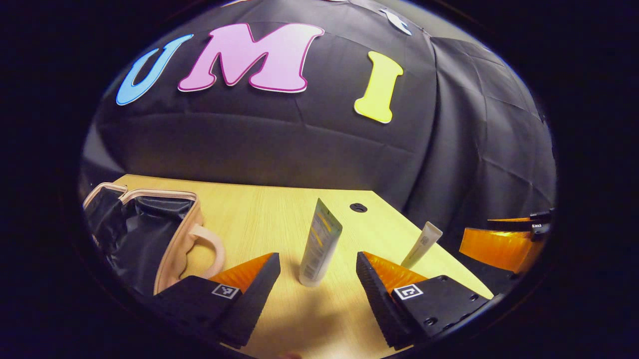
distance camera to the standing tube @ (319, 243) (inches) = 6.2
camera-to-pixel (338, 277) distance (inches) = 8.7
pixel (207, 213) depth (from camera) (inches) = 12.3
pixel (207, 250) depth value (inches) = 7.8
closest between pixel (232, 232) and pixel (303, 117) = pixel (232, 232)
